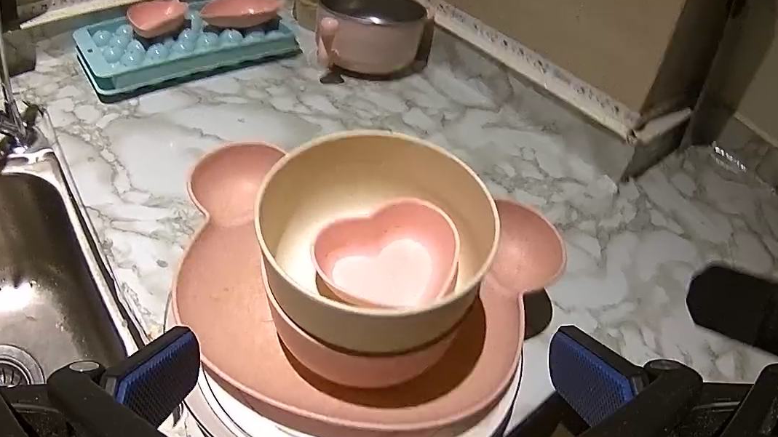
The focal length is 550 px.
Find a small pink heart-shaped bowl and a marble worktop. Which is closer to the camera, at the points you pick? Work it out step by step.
Small pink heart-shaped bowl: at (385, 255), depth ≈ 29.5 cm
Marble worktop: at (563, 153), depth ≈ 54.1 cm
Compare the depths: 29.5 < 54.1
Closer: small pink heart-shaped bowl
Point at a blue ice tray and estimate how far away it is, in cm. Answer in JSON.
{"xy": [185, 55], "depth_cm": 51.9}
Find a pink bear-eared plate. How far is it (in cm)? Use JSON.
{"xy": [228, 299], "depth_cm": 30.9}
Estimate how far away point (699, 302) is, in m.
0.137
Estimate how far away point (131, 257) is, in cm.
35.9
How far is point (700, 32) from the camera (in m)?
0.468
